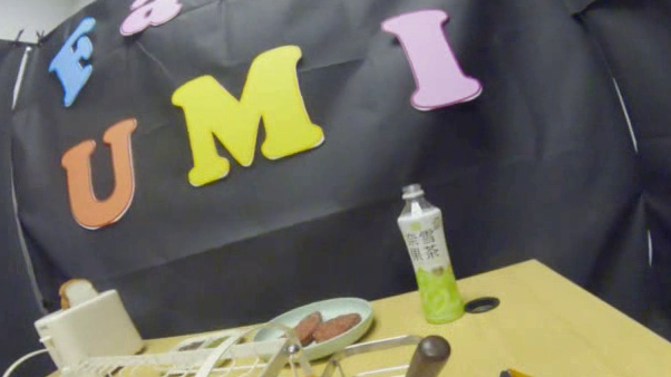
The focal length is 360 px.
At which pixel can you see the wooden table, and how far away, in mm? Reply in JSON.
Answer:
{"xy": [645, 364], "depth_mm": 177}

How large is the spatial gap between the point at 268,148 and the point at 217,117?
168 millimetres

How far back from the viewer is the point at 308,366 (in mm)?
354

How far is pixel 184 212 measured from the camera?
2.697 ft

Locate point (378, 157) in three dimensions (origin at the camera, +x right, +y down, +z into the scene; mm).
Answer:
(89, -75, 761)

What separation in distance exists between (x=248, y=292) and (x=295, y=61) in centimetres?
62.1

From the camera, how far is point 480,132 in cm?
72.9

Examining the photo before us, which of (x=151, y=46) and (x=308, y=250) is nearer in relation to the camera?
(x=308, y=250)

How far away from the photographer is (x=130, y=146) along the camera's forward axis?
0.860m

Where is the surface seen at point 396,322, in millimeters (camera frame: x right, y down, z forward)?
(84, 223, 483)

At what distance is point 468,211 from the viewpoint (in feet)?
2.375

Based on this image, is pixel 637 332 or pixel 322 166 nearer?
pixel 637 332

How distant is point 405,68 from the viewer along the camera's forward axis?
0.765 metres

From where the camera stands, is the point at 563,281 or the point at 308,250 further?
the point at 308,250

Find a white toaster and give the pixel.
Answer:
(88,327)

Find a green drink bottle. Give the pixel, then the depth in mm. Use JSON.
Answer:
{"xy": [431, 258], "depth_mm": 437}

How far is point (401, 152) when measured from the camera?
2.474 ft

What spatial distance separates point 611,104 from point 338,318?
811mm

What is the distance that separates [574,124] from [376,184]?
484 millimetres

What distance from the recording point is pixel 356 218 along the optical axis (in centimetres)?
76.0

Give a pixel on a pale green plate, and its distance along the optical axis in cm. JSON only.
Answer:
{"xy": [294, 319], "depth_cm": 60.6}
